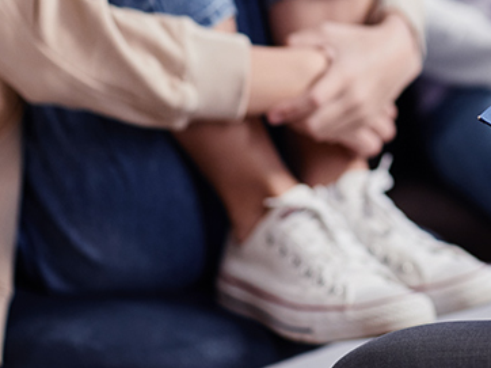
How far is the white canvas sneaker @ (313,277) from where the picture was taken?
4.0 feet.
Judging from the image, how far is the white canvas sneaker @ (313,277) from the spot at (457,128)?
1.1 feet.
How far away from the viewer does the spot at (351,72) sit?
4.3 feet.
